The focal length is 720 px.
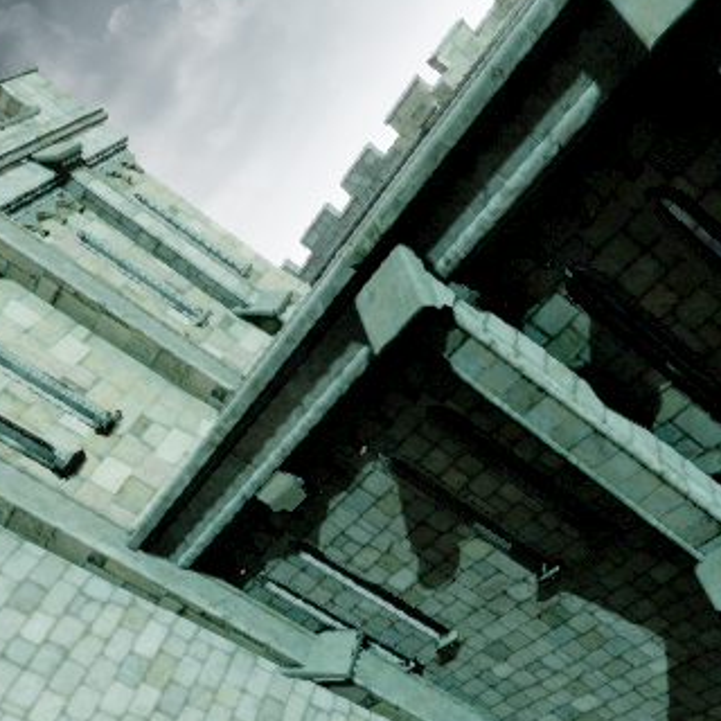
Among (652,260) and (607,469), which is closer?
(652,260)

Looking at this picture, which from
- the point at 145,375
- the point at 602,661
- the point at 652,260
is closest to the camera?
the point at 652,260

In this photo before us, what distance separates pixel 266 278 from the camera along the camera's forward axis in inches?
623

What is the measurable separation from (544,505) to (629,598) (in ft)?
5.87

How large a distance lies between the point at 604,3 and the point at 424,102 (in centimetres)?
2644

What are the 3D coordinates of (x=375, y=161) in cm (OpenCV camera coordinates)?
(89, -851, 3214)

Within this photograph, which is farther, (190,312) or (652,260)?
(190,312)

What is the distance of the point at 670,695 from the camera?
29.2ft

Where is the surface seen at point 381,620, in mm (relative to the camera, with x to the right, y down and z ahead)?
(341, 3606, 9769)

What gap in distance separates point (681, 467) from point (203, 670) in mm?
6479

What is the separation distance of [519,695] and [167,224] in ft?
35.7

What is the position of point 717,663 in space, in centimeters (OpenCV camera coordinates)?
(454, 387, 836)

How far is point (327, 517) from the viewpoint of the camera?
8.91 metres

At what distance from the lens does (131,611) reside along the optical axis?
31.4 feet

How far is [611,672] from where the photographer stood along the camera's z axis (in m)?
9.03

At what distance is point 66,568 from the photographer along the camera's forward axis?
31.5 ft

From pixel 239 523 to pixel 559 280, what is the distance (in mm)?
5178

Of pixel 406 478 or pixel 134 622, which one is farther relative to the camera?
pixel 134 622

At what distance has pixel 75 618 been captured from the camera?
9201 millimetres

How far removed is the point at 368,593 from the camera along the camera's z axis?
957 cm

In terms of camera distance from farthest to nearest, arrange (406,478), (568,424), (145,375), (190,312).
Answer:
1. (190,312)
2. (145,375)
3. (406,478)
4. (568,424)

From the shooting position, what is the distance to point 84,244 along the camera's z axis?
1353 centimetres

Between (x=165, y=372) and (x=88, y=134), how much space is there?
18.7ft
